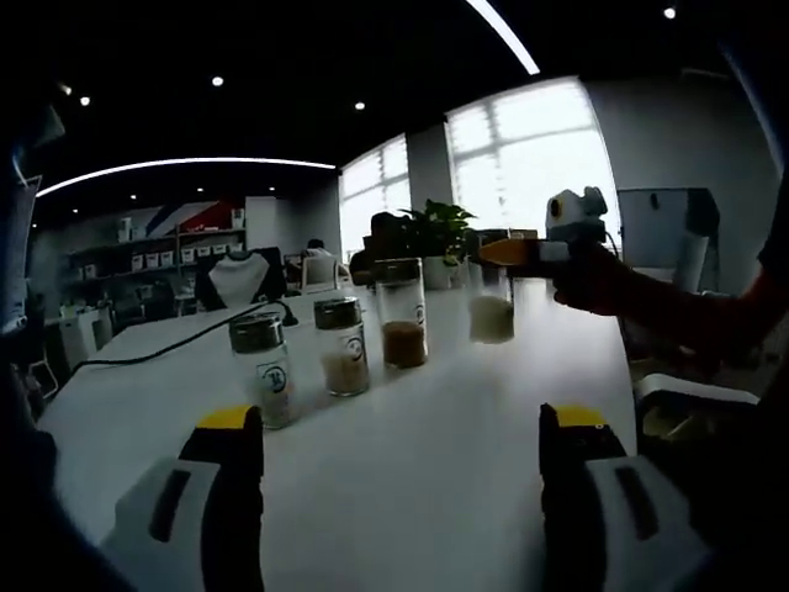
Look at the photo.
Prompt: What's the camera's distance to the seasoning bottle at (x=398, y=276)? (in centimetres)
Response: 27.4 centimetres

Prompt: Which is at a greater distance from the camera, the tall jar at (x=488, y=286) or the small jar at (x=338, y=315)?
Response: the tall jar

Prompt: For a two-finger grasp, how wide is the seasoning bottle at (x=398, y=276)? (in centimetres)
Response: 5.1 centimetres

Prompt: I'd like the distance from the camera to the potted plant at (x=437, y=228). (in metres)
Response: 0.986 metres

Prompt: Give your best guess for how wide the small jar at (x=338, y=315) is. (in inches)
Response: 1.6 inches

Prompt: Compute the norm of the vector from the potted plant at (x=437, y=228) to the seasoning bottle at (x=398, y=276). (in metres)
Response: 0.763 metres

